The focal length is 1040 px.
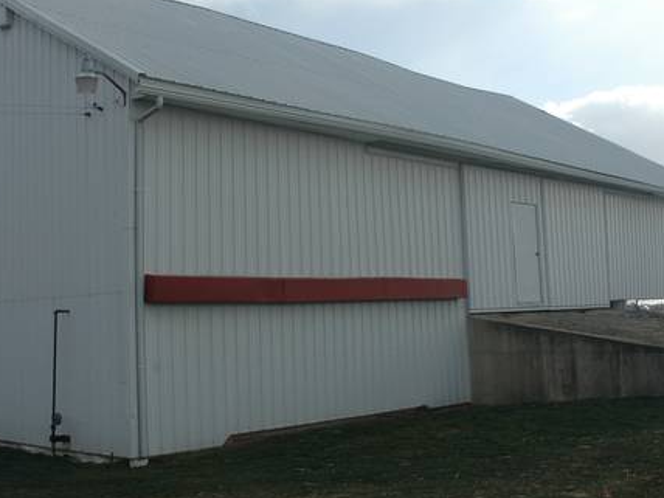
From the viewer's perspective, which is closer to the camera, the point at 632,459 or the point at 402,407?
the point at 632,459

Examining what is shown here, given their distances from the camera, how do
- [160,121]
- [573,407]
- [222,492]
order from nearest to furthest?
1. [222,492]
2. [160,121]
3. [573,407]

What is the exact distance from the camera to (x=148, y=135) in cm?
1349

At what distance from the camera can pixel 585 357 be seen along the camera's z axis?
17.2m

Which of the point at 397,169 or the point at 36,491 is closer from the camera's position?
the point at 36,491

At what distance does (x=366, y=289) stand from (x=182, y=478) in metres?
5.63

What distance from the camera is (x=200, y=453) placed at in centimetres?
1377

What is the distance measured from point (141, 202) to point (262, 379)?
3.29 m

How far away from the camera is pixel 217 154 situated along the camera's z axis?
47.5 ft

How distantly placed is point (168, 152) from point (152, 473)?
4.18 meters

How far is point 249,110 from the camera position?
14434mm

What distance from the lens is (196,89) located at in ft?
44.5

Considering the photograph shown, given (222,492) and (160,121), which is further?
(160,121)

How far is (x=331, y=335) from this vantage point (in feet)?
53.2

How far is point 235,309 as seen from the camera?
47.7ft

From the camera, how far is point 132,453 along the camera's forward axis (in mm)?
13021

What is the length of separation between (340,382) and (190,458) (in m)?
3.51

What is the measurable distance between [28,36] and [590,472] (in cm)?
995

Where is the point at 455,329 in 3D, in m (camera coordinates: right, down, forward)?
(2.24, 1.47, 19.14)

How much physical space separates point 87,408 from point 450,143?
8.14 meters

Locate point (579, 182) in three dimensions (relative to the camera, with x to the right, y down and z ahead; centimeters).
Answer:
(542, -147, 2315)

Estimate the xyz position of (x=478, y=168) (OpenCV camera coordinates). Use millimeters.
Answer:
(2803, -1548, 20120)

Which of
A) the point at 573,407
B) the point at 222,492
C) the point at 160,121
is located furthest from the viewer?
the point at 573,407
